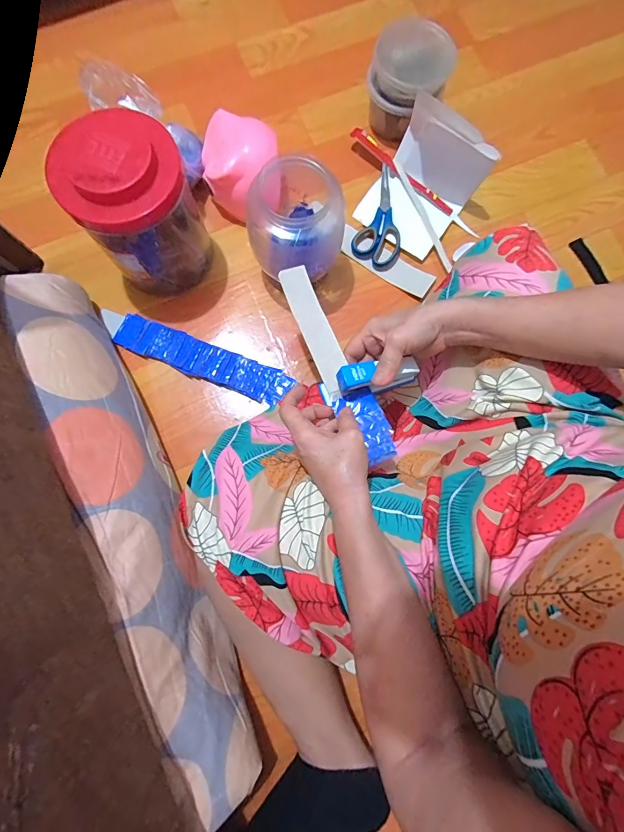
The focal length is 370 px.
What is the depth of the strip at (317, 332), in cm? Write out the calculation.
Edge pixels: (284, 270), (340, 395)
Physical size: about 16.3 cm
Size in pixels = sqrt((340 - 284)^2 + (395 - 270)^2) = 137 px
Depth = focal length * physical size / size in pixels = 370 * 16.3 / 137 = 44.0 cm
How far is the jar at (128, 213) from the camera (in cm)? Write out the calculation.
Edge pixels: (65, 126), (203, 278)
Physical size: about 26.8 cm
Size in pixels = sqrt((203 - 65)^2 + (278 - 126)^2) = 205 px
Depth = focal length * physical size / size in pixels = 370 * 26.8 / 205 = 48.4 cm
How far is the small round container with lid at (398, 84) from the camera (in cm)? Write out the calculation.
Edge pixels: (433, 21), (375, 135)
Physical size: about 19.5 cm
Size in pixels = sqrt((433 - 375)^2 + (135 - 21)^2) = 128 px
Depth = focal length * physical size / size in pixels = 370 * 19.5 / 128 = 56.4 cm
